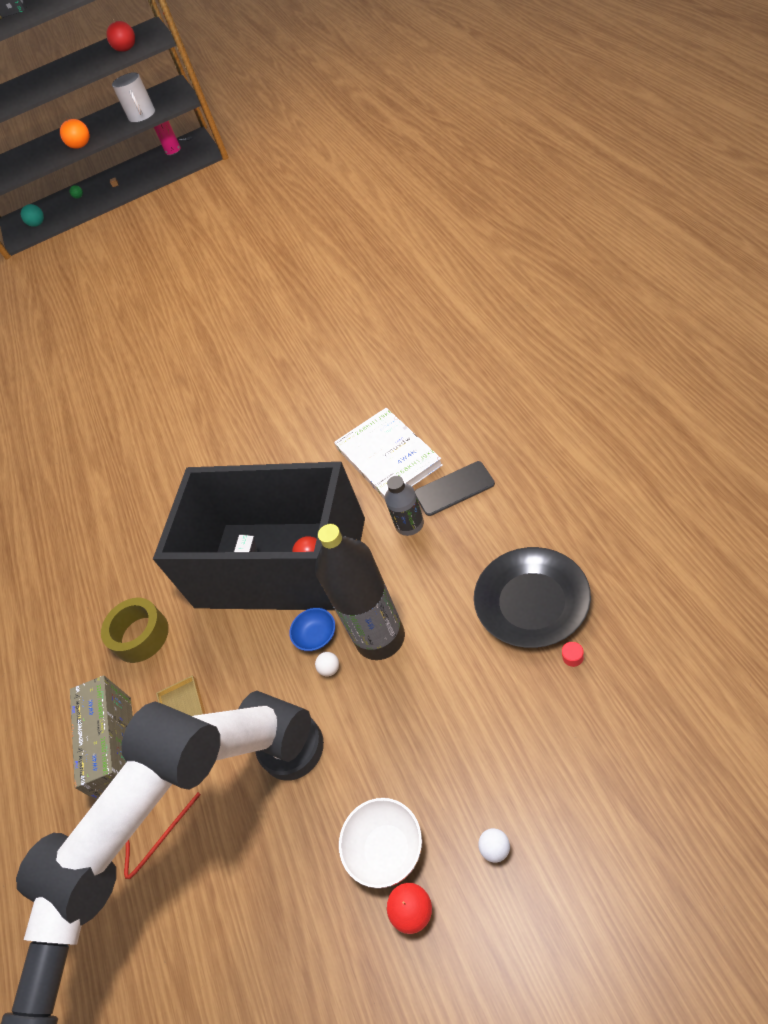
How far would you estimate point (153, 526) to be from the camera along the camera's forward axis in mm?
1586

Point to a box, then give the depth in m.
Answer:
(98, 733), 1.217 m

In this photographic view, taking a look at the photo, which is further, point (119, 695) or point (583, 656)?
point (119, 695)

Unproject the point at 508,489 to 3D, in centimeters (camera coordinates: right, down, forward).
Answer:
(23.1, -4.2, 143.7)

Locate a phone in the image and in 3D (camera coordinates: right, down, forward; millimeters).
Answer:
[454,488], at (133, -44, 1457)

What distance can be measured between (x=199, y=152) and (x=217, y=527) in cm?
159.4

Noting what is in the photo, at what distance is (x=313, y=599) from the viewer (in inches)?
52.87

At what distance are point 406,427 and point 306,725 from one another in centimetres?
65.4

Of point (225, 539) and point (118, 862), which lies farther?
point (225, 539)

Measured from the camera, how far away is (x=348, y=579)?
1101 mm

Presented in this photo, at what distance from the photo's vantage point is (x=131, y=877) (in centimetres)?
116.2

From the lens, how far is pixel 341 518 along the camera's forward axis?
133.5cm

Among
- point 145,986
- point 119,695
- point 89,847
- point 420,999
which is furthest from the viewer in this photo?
point 119,695

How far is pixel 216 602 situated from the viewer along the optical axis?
1405mm

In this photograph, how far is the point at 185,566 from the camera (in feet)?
4.300

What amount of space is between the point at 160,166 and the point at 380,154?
766mm

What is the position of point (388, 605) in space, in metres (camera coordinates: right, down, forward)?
(0.007, 0.146, 1.207)

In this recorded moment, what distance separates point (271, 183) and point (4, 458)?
3.713 feet

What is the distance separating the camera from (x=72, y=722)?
1.240 m
